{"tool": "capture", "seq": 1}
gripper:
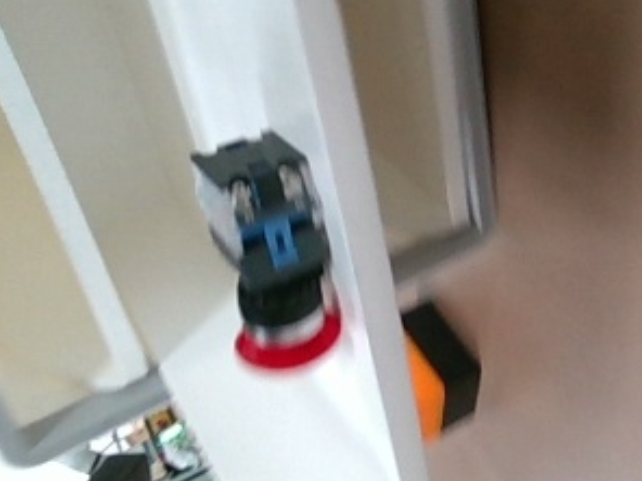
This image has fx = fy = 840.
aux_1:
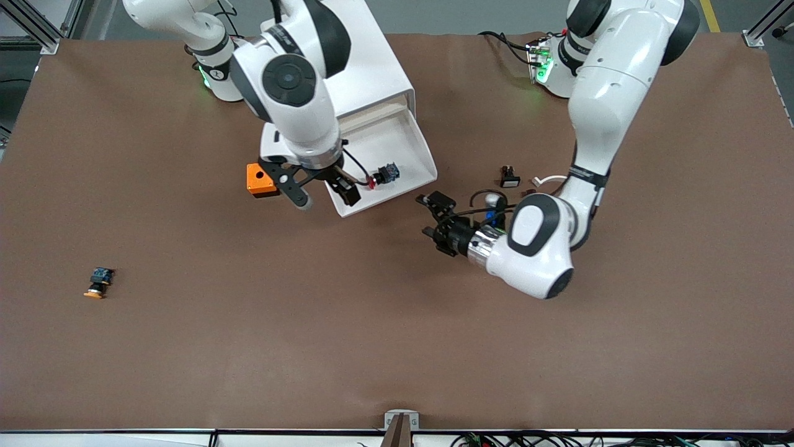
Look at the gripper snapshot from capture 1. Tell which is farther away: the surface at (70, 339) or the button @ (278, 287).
the surface at (70, 339)
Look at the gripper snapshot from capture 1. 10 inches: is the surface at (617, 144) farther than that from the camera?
yes
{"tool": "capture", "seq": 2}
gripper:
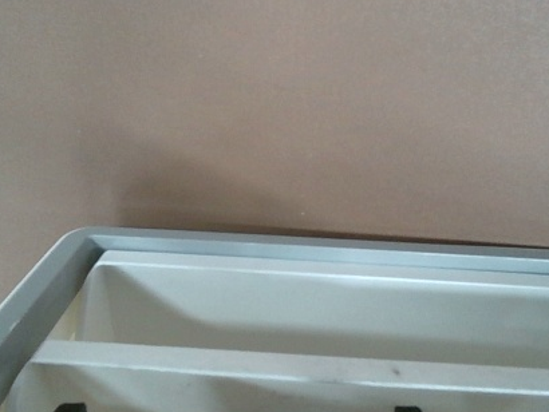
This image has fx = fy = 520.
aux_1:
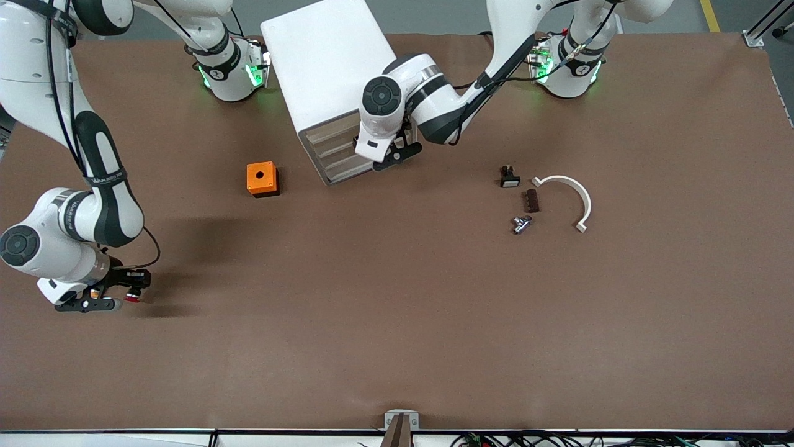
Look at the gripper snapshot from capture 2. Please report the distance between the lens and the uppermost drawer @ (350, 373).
approx. 6.8 inches
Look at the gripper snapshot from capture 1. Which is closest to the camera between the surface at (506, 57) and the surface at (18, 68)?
the surface at (18, 68)
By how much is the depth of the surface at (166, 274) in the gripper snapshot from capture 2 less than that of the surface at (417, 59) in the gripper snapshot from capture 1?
8.5 inches
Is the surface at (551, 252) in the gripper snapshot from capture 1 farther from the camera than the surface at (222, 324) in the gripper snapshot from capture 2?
yes
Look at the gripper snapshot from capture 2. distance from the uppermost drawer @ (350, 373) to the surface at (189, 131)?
approx. 5.2 inches
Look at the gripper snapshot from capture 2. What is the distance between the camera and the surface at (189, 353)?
approx. 7.1 inches
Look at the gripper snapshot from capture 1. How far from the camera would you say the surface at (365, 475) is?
approx. 14.5 inches
